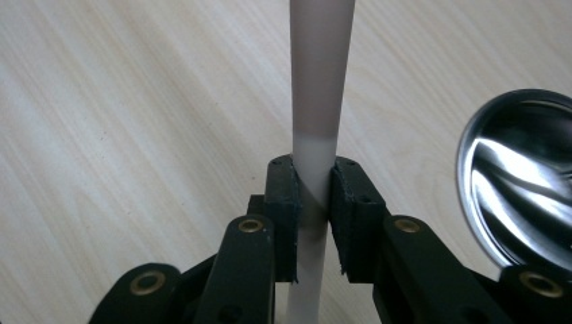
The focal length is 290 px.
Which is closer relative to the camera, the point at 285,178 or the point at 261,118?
the point at 285,178

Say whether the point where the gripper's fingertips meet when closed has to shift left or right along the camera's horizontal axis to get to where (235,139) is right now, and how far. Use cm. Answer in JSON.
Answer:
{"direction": "left", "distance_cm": 4.1}

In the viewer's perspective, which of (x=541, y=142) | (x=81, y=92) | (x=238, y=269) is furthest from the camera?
(x=541, y=142)

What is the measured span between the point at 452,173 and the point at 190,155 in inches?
7.00

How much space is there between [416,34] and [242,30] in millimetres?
132

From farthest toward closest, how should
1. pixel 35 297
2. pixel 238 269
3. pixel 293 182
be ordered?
pixel 35 297 → pixel 293 182 → pixel 238 269

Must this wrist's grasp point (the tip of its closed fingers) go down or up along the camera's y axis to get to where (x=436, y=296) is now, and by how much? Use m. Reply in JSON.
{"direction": "down", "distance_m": 0.017}

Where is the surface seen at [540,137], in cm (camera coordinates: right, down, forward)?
(18.6, -1.8, 21.3)

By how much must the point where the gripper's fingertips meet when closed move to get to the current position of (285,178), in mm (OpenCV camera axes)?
(-9, -1, -24)

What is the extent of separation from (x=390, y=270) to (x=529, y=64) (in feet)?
0.837

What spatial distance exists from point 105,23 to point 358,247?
21.4 centimetres

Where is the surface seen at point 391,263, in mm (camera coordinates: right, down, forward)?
(24, 23, 65)

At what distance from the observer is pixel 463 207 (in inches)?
7.85

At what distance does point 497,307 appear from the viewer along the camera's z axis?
0.049m

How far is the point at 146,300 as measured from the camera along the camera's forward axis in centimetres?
5.3

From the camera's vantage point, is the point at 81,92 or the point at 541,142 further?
the point at 541,142

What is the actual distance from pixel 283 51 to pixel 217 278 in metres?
0.180

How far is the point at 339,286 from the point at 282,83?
0.448 feet

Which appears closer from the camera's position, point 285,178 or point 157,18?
point 285,178

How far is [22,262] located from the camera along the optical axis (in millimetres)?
160

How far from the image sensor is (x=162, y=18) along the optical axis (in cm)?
19.9

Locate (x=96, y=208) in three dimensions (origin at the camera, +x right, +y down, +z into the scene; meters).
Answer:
(-0.111, 0.027, 0.170)

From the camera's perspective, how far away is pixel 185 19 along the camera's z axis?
0.201 meters

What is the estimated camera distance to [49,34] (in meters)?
0.187

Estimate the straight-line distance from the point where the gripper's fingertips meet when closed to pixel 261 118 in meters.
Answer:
0.092

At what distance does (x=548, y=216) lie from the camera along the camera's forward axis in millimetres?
201

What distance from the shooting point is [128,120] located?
7.19 inches
